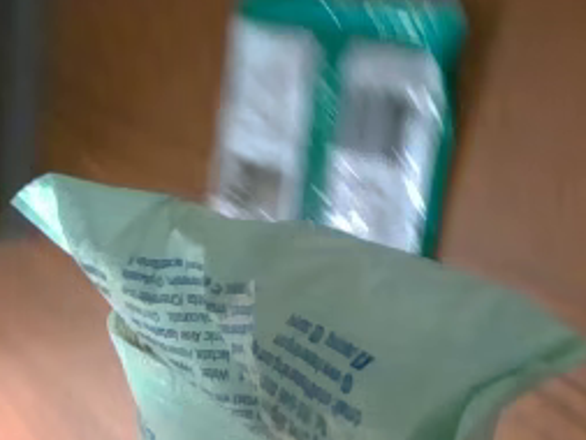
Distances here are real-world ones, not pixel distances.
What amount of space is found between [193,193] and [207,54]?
0.260ft

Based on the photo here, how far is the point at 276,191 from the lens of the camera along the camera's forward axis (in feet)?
1.16

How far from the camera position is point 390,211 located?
31.3cm

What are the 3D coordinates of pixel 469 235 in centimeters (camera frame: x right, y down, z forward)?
(7.1, 0.6, 29.6)

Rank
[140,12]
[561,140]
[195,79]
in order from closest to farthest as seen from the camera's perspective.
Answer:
[561,140], [195,79], [140,12]

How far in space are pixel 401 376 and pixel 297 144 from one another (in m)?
0.27

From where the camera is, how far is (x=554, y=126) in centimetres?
26.7

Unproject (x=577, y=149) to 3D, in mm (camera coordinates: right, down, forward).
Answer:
(102, -25, 260)

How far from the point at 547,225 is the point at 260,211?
0.468 ft

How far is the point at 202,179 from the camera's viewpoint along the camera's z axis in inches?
17.08

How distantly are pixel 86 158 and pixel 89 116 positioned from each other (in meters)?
0.03

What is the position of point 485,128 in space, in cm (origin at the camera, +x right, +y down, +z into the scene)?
(7.6, -3.6, 29.0)

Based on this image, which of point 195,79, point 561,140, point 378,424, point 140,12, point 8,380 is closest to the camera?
point 378,424

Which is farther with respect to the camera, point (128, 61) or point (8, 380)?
point (8, 380)

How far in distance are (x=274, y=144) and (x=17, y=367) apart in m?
0.40

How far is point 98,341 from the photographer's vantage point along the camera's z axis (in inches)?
20.97

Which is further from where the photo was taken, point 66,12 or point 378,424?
point 66,12

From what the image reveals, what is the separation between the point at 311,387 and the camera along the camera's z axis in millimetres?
81

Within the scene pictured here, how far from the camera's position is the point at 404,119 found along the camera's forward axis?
302 mm

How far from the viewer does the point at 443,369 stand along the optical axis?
0.244 ft

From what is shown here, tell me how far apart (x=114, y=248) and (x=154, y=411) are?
32mm

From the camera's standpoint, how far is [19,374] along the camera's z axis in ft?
2.10

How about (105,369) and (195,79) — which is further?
(105,369)
